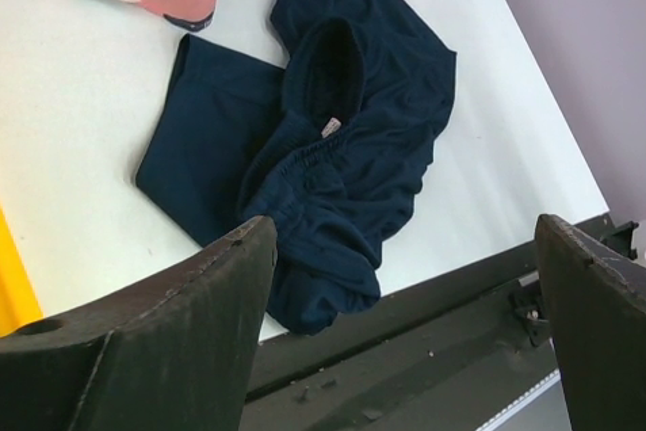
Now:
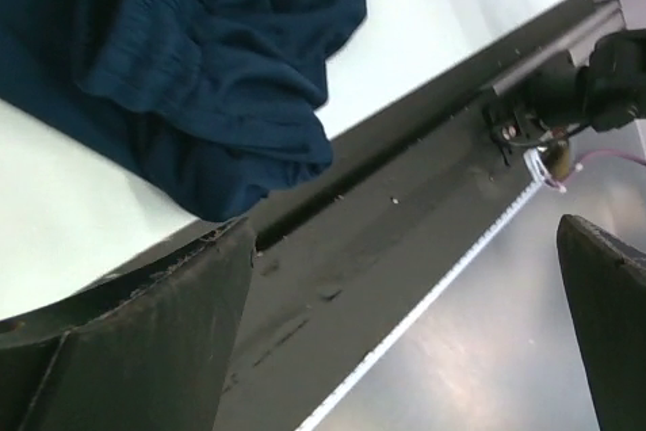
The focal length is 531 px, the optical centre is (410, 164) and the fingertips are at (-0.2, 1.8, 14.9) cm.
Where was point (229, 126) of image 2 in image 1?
[315, 253]
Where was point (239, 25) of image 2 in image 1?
[326, 202]
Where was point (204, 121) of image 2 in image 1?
[300, 246]
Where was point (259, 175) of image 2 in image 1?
[329, 293]
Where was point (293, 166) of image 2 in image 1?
[352, 295]
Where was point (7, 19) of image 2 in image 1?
[200, 189]
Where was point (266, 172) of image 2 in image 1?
[333, 294]
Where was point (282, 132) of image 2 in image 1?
[347, 266]
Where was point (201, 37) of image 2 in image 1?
[304, 201]
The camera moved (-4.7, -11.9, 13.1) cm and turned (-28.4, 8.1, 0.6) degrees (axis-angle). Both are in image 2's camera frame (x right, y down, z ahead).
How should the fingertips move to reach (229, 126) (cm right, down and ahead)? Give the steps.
Match in image 1: (315, 253)
Lens distortion: small
Without the rotation = (315, 253) rotated by (28.4, -8.1, -0.6) degrees = (227, -18)
Parallax in y = -18 − 126 = -144 px
Pixels from centre = -18 − 164 = -182 px
Depth = (focal length × move down − pixels from centre × move ahead) / parallax = (531 × (-11.9) − (-182) × 13.1) / (-144) = (-6318.9 − (-2384.2)) / (-144) = -3934.7 / (-144) = 27.3 cm
Right of the camera = (x − centre x) × depth / focal length = (229 − 410) × 27.3 / 531 = -9.3 cm
Down from the camera = (y − centre y) × depth / focal length = (126 − 164) × 27.3 / 531 = -2.0 cm
Offset = (right, down, depth) − fingertips = (-9.3, -2.0, 27.3) − (-0.2, 1.8, 14.9) = (-9.1, -3.8, 12.4) cm
Between the fingers? no
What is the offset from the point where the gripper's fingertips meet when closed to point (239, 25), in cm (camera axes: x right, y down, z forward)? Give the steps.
Match in image 1: (326, 202)
Lens distortion: small
Without the rotation = (326, 202) rotated by (28.4, -8.1, -0.6) degrees = (232, -79)
Parallax in y = -79 − 25 = -104 px
Pixels from centre = -79 − 164 = -243 px
Depth = (focal length × move down − pixels from centre × move ahead) / parallax = (531 × (-11.9) − (-243) × 13.1) / (-104) = (-6318.9 − (-3183.3)) / (-104) = -3135.6 / (-104) = 30.1 cm
Right of the camera = (x − centre x) × depth / focal length = (239 − 410) × 30.1 / 531 = -9.7 cm
Down from the camera = (y − centre y) × depth / focal length = (25 − 164) × 30.1 / 531 = -7.9 cm
Offset = (right, down, depth) − fingertips = (-9.7, -7.9, 30.1) − (-0.2, 1.8, 14.9) = (-9.5, -9.7, 15.2) cm
Between the fingers? no
